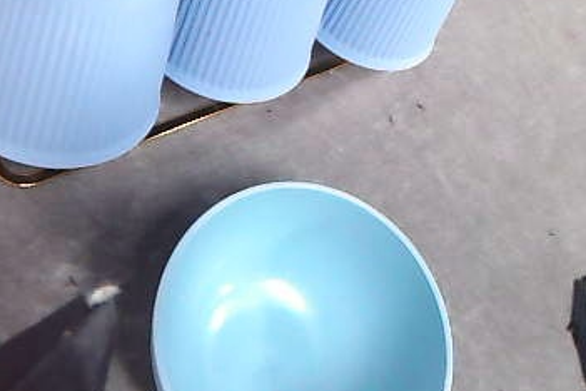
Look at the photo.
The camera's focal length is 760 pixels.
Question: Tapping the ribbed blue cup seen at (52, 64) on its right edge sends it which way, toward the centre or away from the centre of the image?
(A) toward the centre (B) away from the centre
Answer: (B) away from the centre

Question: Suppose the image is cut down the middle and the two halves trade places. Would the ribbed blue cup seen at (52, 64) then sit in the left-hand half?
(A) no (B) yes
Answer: (A) no

